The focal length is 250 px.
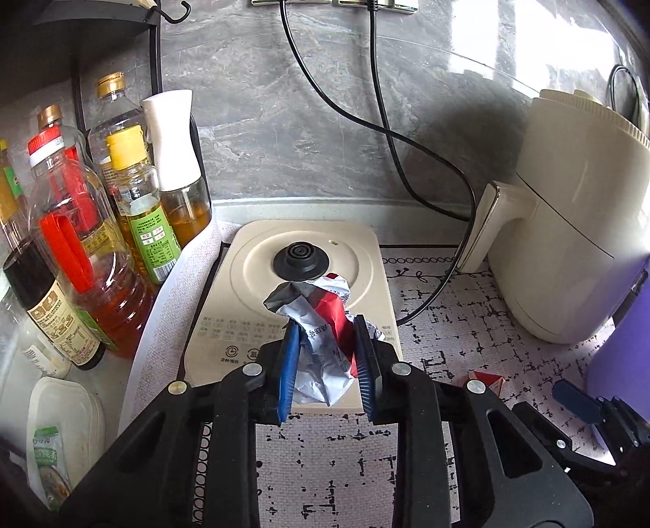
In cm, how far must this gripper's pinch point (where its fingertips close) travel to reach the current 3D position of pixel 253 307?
10.0

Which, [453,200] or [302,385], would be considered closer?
[302,385]

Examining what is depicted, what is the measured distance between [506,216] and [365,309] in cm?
17.5

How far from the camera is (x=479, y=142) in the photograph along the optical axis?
26.1cm

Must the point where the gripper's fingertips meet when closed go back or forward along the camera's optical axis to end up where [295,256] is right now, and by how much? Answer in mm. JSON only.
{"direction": "forward", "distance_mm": 109}

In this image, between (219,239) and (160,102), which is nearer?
(160,102)

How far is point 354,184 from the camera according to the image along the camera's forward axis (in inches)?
12.01

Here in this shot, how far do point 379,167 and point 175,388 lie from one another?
0.301 metres

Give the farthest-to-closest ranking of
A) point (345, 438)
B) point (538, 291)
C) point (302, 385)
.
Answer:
point (538, 291)
point (345, 438)
point (302, 385)

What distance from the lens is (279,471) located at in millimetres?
127

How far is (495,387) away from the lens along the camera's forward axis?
0.549ft

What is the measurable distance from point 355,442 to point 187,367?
138 mm

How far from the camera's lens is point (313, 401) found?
11.8cm

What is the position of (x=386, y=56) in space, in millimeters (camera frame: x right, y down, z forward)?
(69, -224, 200)

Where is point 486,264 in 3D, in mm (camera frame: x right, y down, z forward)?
(229, 6, 300)

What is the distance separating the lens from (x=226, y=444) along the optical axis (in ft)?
0.151

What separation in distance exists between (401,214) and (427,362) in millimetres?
193

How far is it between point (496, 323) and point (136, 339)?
371mm

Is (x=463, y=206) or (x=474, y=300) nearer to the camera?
(x=474, y=300)

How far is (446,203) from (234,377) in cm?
34.0

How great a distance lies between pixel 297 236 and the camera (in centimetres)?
28.9

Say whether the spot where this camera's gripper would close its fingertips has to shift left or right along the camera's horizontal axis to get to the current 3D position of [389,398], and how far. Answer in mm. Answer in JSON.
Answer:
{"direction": "right", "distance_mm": 21}

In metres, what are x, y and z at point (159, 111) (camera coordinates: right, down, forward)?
(-0.151, -0.136, 0.161)

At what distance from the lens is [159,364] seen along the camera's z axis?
0.547 ft

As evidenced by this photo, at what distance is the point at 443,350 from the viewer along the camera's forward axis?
0.675 ft

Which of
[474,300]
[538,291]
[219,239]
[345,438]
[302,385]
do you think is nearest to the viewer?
[302,385]

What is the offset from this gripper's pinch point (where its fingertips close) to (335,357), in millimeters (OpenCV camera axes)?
(6, 12, -17)
